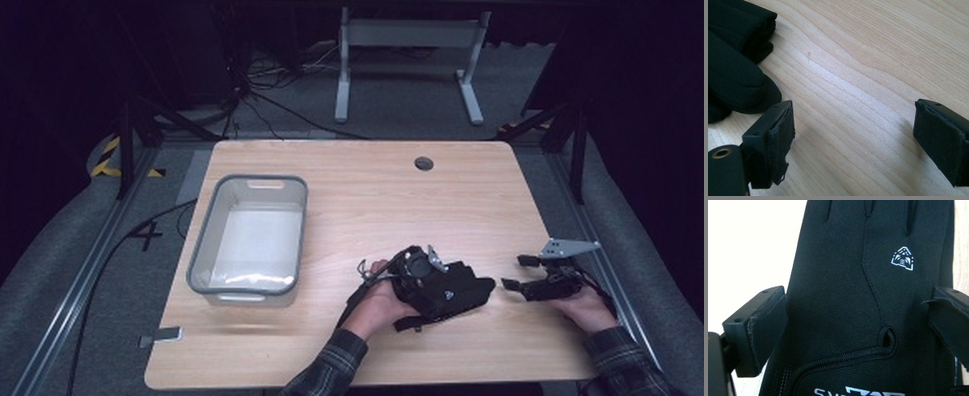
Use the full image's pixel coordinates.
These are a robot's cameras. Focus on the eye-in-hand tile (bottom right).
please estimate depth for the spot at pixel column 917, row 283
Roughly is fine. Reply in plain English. Estimated at 4 inches.
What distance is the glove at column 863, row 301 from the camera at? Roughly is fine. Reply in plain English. Looks like 4 inches.
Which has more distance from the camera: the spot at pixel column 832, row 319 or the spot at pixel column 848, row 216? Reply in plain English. The spot at pixel column 848, row 216 is the farther one.
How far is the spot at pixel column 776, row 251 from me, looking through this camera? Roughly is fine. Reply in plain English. The spot at pixel column 776, row 251 sits about 5 inches away.
